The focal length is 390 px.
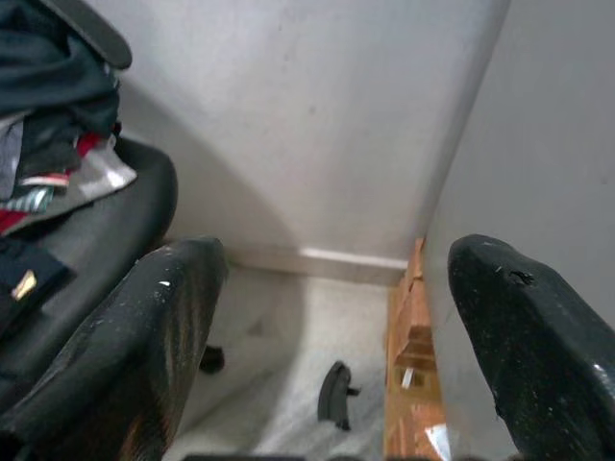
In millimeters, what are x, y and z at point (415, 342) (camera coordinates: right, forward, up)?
(210, 729, -204)

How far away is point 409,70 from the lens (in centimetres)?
57.2

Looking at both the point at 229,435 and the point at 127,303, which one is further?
the point at 229,435

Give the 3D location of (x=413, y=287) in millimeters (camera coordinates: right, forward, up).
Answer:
(210, 746, -103)

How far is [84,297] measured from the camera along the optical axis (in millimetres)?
430

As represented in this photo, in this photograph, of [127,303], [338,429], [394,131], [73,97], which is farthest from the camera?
[338,429]

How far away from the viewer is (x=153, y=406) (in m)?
0.064

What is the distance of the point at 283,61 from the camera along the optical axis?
1.955ft

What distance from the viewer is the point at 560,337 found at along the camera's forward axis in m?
0.061

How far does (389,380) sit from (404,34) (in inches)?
25.59

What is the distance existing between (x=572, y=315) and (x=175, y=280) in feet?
0.224

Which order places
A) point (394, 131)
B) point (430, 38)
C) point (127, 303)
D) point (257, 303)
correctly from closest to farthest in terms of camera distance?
point (127, 303)
point (430, 38)
point (394, 131)
point (257, 303)

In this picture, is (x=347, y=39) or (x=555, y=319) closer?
(x=555, y=319)

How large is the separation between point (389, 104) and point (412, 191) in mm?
191

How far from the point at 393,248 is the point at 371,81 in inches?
15.31

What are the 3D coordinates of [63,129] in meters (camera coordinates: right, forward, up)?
(-0.272, 0.439, 0.120)

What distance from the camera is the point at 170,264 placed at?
74 millimetres

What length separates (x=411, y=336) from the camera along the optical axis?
0.721 metres

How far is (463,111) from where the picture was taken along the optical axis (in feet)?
1.976

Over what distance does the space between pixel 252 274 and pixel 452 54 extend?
658 mm

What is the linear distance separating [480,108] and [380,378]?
0.574m

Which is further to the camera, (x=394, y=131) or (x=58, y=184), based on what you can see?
(x=394, y=131)

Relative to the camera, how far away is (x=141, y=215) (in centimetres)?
49.1
